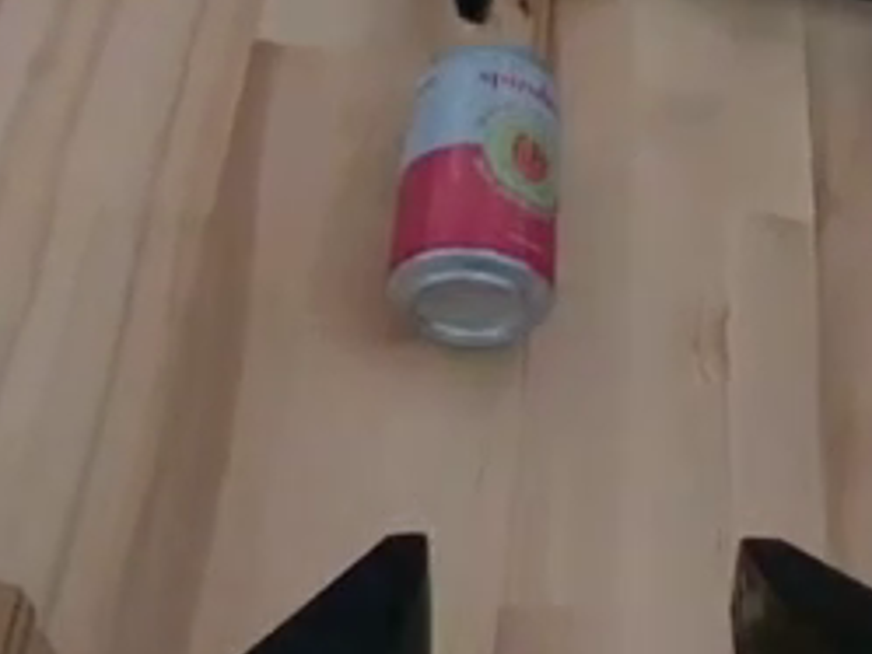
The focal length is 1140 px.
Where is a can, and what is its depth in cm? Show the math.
Pixel: (478, 183)
Edges: (470, 345), (479, 48)
Size in pixels = √((479 - 470)² + (345 - 48)²) = 297 px
True size ≈ 12.6 cm
Distance from the camera = focal length × true size / size in pixels = 1140 × 12.6 / 297 = 48.4 cm
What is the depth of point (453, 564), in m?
0.43
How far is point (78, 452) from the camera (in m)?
0.42
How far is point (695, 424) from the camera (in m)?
0.48
